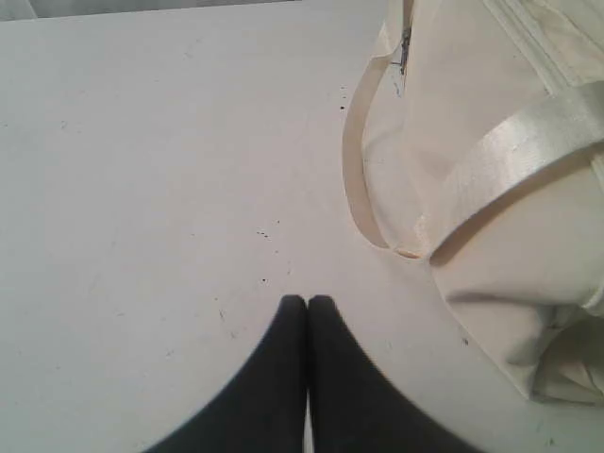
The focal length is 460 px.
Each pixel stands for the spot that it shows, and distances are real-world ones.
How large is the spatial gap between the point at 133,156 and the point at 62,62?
23.5cm

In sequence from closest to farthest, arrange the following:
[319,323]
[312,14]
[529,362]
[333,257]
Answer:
[319,323]
[529,362]
[333,257]
[312,14]

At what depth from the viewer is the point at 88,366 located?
259 mm

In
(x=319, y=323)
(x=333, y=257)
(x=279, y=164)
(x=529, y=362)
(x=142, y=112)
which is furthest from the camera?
(x=142, y=112)

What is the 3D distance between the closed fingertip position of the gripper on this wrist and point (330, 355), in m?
0.034

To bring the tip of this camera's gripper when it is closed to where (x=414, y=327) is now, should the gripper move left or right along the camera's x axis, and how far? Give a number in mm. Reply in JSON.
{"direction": "right", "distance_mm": 63}

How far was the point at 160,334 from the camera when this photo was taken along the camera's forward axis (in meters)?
0.271

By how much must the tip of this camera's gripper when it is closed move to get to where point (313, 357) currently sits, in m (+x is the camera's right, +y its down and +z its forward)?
(0.001, -0.003, -0.032)

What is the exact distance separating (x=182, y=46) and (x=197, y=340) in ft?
1.336

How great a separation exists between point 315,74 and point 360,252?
9.99 inches

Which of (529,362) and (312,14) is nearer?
(529,362)

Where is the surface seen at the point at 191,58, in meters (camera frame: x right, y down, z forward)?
(-0.126, -0.168, 0.537)

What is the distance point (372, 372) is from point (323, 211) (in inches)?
10.18

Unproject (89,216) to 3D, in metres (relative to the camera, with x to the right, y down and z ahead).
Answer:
(-0.159, 0.009, 0.351)

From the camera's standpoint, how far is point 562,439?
21.5cm

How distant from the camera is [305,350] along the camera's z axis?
8.9 centimetres

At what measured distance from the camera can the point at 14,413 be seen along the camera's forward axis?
0.242 meters

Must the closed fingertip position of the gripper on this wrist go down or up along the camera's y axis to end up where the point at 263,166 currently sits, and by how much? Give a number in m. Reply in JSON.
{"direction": "up", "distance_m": 0.064}

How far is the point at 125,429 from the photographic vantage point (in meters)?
0.233

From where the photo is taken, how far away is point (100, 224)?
0.344m

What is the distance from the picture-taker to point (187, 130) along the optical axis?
0.430m

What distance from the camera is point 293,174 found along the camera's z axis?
14.72 inches

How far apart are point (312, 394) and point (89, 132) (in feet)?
1.364

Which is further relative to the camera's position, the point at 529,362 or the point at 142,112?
the point at 142,112

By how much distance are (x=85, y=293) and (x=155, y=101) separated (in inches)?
9.39

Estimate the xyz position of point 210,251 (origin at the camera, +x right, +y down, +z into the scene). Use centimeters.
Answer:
(-6.1, 3.2, 31.6)

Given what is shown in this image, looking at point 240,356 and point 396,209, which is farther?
point 396,209
